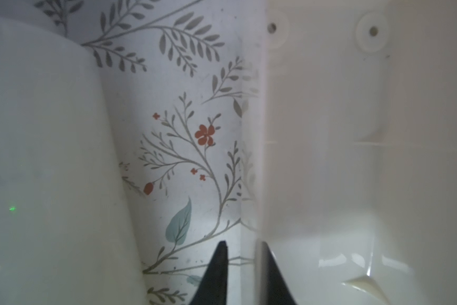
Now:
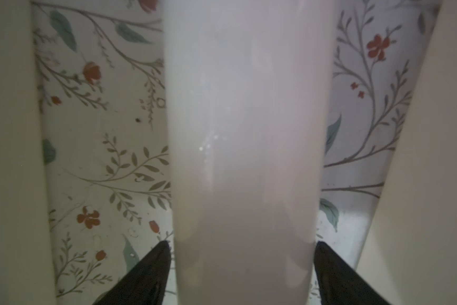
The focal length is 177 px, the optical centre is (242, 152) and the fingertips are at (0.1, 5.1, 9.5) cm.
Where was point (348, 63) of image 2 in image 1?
[183, 153]
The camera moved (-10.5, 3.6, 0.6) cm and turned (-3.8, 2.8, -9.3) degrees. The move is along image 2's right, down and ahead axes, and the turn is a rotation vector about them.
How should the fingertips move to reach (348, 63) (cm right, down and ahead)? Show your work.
Same point in image 1: (183, 153)
Lens distortion: small
Corrected for the turn = (183, 153) rotated by (3.8, -2.8, 9.3) degrees = (175, 131)
Disparity in x = 175 - 348 = -173 px
Pixels from centre = 175 - 242 = -67 px
Depth = (focal length × move right - pixels from centre × move ahead) / disparity = (177 × (-10.5) - (-67) × 0.6) / (-173) = (-1858.5 - (-40.2)) / (-173) = -1818.3 / (-173) = 10.5 cm
Right of the camera ≈ 6.3 cm
Down from the camera ≈ -4.9 cm
Offset = (right, down, depth) - fingertips = (6.3, -4.9, 10.5) - (0.1, 5.1, 9.5) = (6.2, -10.0, 1.0) cm
Would the fingertips close on that exact spot? no
